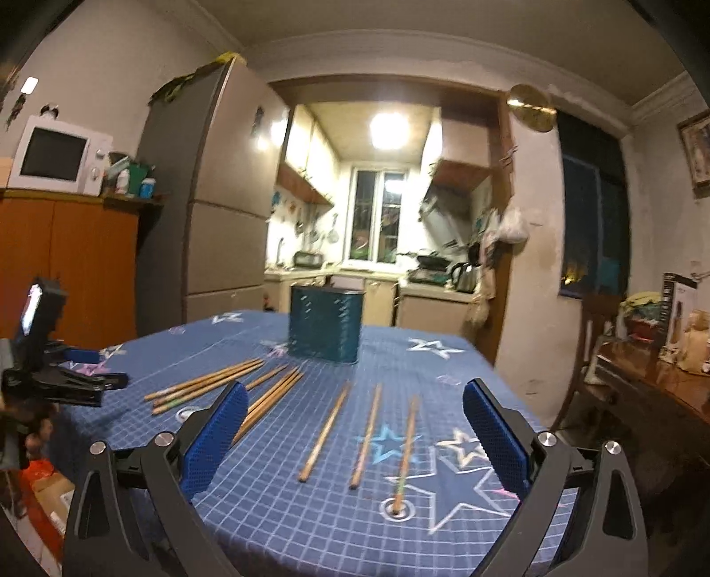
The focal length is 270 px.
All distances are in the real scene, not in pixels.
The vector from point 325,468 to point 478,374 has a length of 39.0 cm.
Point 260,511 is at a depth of 15.7 cm.
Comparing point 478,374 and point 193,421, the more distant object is point 478,374.
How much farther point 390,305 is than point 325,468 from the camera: 290.9 cm.
